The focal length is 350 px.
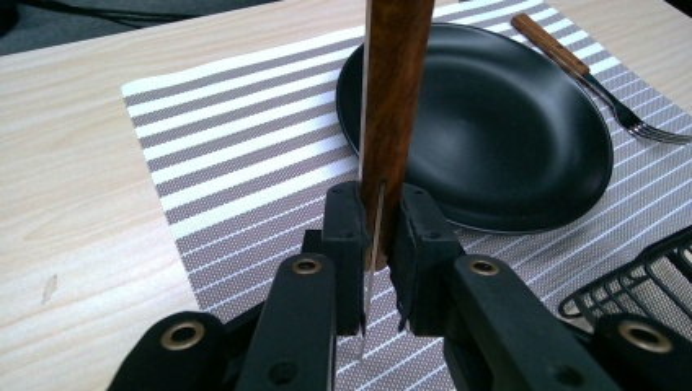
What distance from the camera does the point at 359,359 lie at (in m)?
0.193

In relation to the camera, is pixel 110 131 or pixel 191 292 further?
pixel 110 131

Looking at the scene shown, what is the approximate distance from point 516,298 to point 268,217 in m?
0.189

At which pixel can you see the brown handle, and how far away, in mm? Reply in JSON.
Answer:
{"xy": [397, 90], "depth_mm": 72}

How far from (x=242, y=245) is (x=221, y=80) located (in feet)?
0.497

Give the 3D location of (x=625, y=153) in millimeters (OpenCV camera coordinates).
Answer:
(238, -35, 296)

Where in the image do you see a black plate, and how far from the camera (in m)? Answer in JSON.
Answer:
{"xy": [490, 129], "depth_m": 0.285}

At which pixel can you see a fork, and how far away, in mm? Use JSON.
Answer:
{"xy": [588, 74], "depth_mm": 338}

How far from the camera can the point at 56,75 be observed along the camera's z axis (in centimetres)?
27.9

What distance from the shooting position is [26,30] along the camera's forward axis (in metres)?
1.131

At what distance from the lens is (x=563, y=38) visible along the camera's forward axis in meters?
0.377

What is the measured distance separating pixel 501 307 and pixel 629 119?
0.353m

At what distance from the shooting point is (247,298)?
20.6cm

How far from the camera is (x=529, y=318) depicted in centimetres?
5.7

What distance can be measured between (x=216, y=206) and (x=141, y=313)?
0.076 metres

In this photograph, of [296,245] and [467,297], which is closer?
[467,297]

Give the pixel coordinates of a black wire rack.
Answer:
[643,276]

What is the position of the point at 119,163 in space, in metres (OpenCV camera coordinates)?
(-0.156, -0.022, 0.244)

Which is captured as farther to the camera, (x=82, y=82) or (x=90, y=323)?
(x=82, y=82)

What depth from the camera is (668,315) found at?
224 mm

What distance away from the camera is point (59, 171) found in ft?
0.776
